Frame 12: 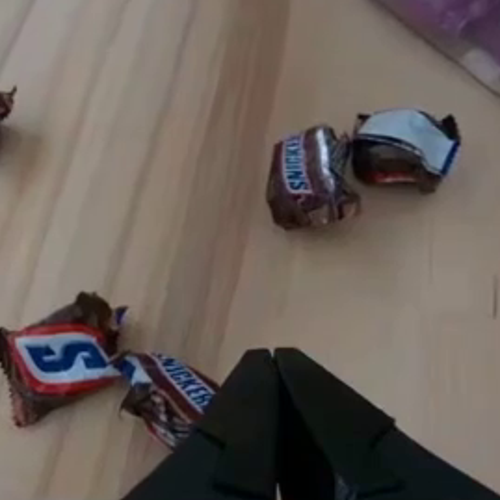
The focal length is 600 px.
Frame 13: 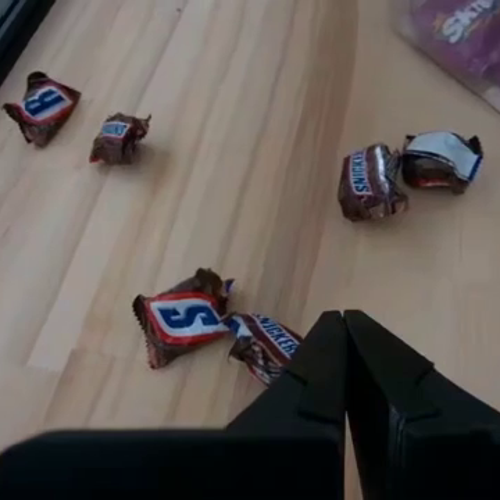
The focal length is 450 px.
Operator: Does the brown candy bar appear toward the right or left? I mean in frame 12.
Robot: Right
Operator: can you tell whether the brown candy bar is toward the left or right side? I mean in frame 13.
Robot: Right
